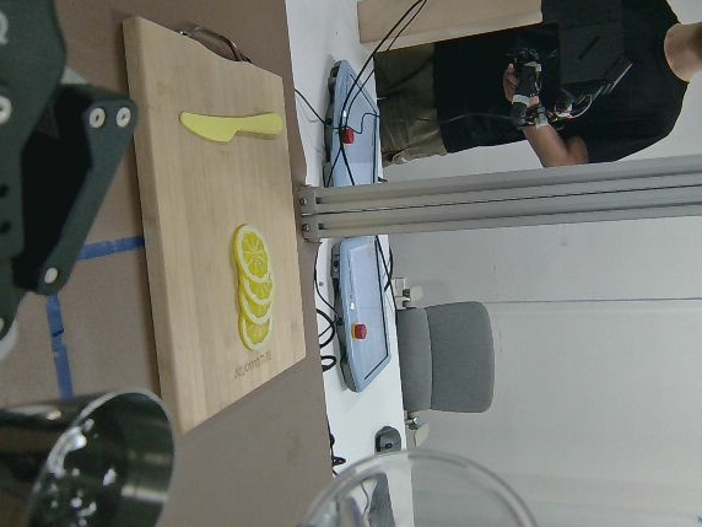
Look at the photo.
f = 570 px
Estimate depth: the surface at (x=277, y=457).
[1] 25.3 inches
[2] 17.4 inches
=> 1
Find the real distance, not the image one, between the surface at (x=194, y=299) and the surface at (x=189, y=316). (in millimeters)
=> 16 millimeters
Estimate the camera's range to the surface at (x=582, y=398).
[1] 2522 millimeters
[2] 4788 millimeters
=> 1
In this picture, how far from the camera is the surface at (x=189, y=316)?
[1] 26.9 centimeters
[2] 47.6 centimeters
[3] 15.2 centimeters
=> 2
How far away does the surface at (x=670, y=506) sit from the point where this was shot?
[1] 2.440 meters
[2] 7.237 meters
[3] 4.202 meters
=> 1
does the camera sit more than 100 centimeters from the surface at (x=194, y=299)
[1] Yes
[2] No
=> 2
